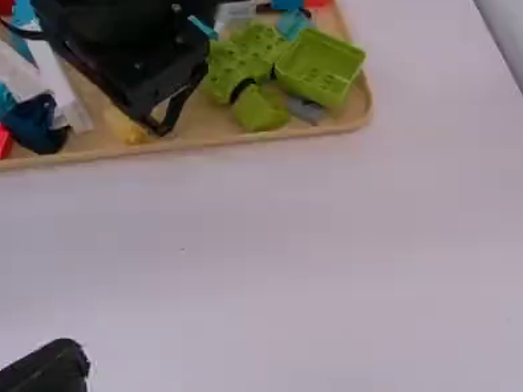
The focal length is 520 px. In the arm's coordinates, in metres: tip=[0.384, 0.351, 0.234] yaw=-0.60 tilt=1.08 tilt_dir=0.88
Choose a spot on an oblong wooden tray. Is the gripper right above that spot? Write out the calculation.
Oblong wooden tray: at (201, 132)
Going straight down, the gripper lands: below the picture
Gap right in the picture: about -0.073 m
Gap up in the picture: about 0.263 m
Picture right, in the arm's axes = (cos(yaw), sin(yaw)) = (cos(-0.60), sin(-0.60)) = (0.825, -0.565)
Picture up, in the arm's axes = (-sin(yaw), cos(yaw)) = (0.565, 0.825)
Move = gap right * picture right + gap up * picture up = -0.073 * (0.825, -0.565) + 0.263 * (0.565, 0.825) = (0.088, 0.258) m
Goal = tip + move = (0.384, 0.351) + (0.088, 0.258) = (0.472, 0.609) m
Length of the move = sqrt(0.088^2 + 0.258^2) = 0.273 m
Lined up (within 0.02 m)? 0.273 >= 0.02, so no
